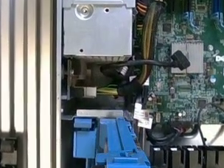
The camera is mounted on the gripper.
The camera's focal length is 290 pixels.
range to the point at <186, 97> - 419 millimeters
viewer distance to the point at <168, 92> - 418 millimeters
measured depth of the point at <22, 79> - 437 millimeters
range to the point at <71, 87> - 296 millimeters
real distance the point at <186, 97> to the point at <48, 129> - 208 millimeters
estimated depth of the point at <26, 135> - 437 millimeters
